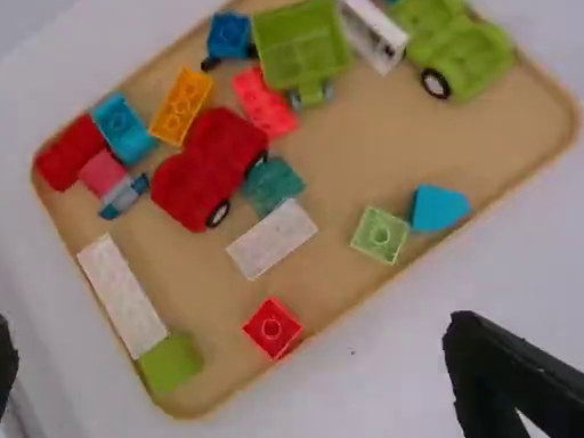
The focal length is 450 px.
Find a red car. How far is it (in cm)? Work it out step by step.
Position in the image: (194, 183)
Opposite edges: (173, 215), (247, 121)
Span in pixels = √((247 − 173)² + (215 − 121)²) = 120 px
Actual span ≈ 9.4 cm
Depth = focal length × actual span ÷ span in pixels = 450 × 9.4 ÷ 120 = 35.2 cm
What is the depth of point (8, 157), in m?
0.417
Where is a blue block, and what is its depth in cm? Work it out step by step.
Position in the image: (438, 207)
Opposite edges: (412, 208), (470, 208)
Span in pixels = 470 − 412 = 58 px
Actual span ≈ 3.7 cm
Depth = focal length × actual span ÷ span in pixels = 450 × 3.7 ÷ 58 = 28.7 cm
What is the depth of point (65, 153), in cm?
38.1
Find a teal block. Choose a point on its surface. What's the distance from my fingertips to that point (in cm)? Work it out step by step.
Where the fingertips would meet: at (231, 338), depth ≈ 9.5 cm
Teal block: at (273, 183), depth ≈ 34.3 cm
Ahead = object depth − fingertip depth = 34.3 − 9.5 = 24.8 cm
Right of the fingertips ≈ 3.4 cm
Down from the fingertips ≈ -2.9 cm
Total distance = √(ahead² + right² + down²) = √(24.8² + 3.4² + (-2.9)²) = 25.2 cm
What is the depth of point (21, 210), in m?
0.402
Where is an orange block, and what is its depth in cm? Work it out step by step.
Position in the image: (171, 121)
Opposite edges: (162, 139), (199, 72)
Span in pixels = √((199 − 162)² + (139 − 72)²) = 77 px
Actual span ≈ 6.4 cm
Depth = focal length × actual span ÷ span in pixels = 450 × 6.4 ÷ 77 = 37.4 cm
